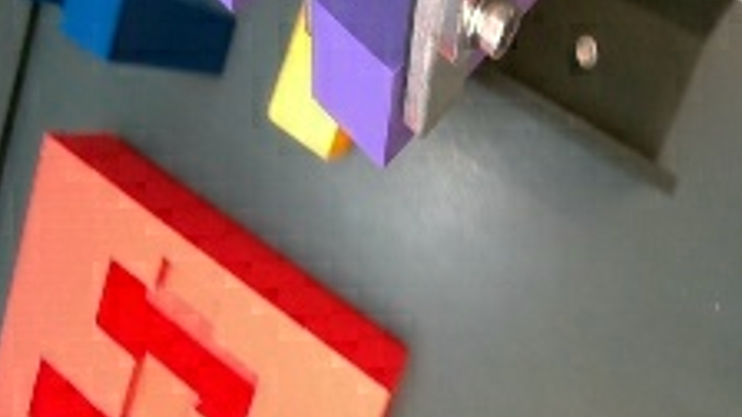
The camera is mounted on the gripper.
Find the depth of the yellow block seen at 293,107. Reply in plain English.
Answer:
27.8 cm from the camera.
